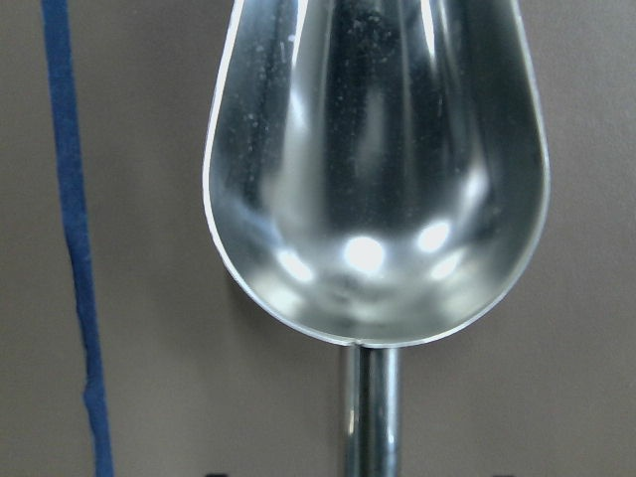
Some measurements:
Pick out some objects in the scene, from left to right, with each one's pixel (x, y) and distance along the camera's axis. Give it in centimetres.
1. blue tape strip: [57, 57], 16.9 cm
2. metal scoop: [376, 175], 16.4 cm

